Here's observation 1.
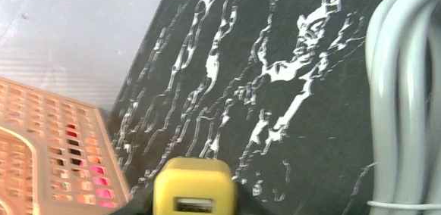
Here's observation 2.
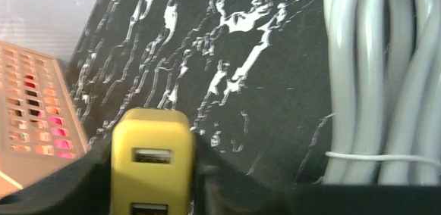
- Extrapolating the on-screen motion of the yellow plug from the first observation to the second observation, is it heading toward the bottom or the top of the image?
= the top
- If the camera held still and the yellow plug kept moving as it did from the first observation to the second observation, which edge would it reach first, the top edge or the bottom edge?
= the top edge
